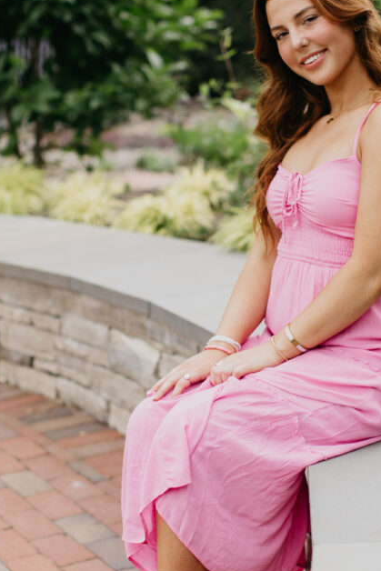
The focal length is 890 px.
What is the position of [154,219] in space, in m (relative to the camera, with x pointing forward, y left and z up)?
(4.85, 0.20, 0.36)

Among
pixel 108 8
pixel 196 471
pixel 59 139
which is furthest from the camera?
pixel 59 139

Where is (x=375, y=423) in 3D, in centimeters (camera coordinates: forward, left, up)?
(195, -41, -30)

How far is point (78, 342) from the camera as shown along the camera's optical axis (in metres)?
3.82

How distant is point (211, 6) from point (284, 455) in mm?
9665

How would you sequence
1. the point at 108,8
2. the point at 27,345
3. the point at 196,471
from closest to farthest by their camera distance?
the point at 196,471, the point at 27,345, the point at 108,8

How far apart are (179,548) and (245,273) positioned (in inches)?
30.7

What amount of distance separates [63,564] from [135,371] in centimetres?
99

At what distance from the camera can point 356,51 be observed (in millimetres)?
2133

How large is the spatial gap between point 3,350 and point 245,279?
86.0 inches

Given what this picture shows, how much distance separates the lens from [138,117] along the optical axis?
10417mm

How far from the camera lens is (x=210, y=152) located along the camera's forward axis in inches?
230

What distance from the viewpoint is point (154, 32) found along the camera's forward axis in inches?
223

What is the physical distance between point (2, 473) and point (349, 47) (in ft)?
6.57

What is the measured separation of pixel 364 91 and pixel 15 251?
2463 mm

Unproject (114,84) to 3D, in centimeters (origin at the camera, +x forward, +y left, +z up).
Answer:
(561, 48, 126)

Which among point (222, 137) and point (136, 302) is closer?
point (136, 302)

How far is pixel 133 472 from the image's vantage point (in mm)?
1967

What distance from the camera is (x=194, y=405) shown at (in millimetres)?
1876

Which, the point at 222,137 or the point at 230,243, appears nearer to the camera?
the point at 230,243

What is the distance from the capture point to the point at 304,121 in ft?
7.79

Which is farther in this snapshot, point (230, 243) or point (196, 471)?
point (230, 243)

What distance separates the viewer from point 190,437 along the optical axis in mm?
1813
